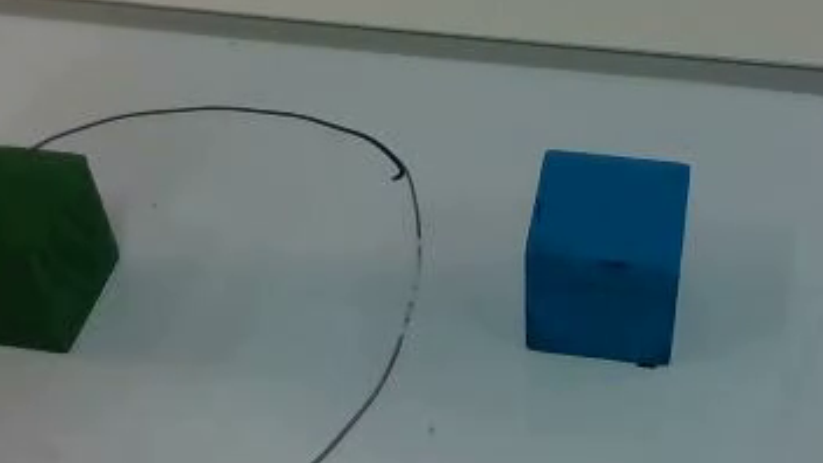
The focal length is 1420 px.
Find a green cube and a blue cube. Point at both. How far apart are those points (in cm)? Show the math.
Green cube: at (5, 246), depth ≈ 45.3 cm
Blue cube: at (602, 263), depth ≈ 43.8 cm
Gap in the image plane ≈ 18.8 cm
Depth gap = 45.3 − 43.8 = 1.5 cm
Total distance = √(gap in the image plane² + depth gap²) = √(18.8² + 1.5²) = 18.9 cm
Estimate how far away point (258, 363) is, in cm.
48.3
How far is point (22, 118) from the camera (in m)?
0.58
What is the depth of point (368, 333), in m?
0.49
